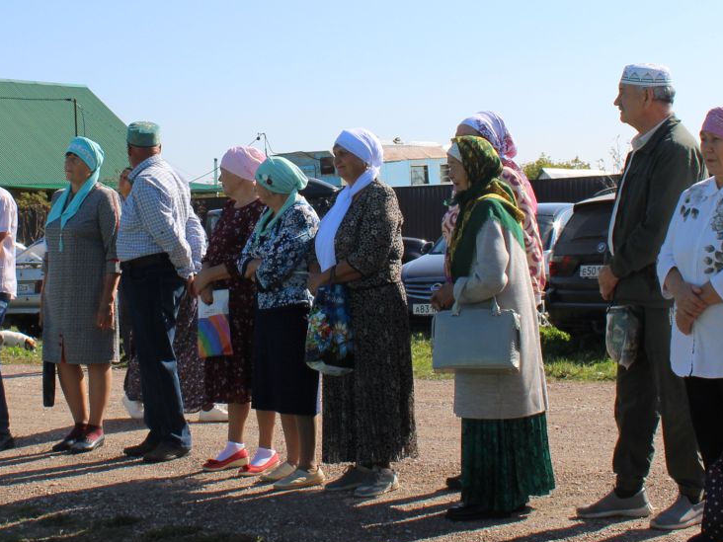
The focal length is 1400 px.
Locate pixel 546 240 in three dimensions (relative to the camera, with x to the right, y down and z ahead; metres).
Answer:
(2.07, -0.37, 16.35)

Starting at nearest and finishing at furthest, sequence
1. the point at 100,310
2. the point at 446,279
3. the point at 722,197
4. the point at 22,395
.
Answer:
1. the point at 722,197
2. the point at 446,279
3. the point at 100,310
4. the point at 22,395

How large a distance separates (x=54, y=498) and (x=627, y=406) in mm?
2924

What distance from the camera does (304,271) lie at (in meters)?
7.33

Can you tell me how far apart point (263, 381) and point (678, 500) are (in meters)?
2.23

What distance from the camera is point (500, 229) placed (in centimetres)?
643

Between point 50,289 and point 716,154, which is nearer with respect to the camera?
point 716,154

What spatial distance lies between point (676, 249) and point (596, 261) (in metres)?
8.17

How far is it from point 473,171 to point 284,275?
1348mm

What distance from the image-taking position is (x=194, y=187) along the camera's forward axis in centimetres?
4909

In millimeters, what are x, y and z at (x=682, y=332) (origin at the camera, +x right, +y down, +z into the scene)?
(1218, 224, 5642)

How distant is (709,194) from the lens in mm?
5669

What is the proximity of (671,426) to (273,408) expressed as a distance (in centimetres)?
214

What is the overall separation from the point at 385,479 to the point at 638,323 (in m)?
1.62

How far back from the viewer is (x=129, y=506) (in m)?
6.97

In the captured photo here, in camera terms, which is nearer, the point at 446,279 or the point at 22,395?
the point at 446,279

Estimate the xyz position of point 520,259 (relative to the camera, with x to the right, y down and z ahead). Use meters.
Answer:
(0.71, -0.06, 6.55)

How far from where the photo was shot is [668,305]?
6307 millimetres

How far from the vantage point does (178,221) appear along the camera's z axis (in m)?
8.19

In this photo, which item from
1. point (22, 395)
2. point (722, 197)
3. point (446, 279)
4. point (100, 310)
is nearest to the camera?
point (722, 197)

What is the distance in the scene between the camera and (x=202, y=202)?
117 feet

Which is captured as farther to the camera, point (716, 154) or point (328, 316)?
point (328, 316)

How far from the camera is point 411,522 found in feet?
21.1
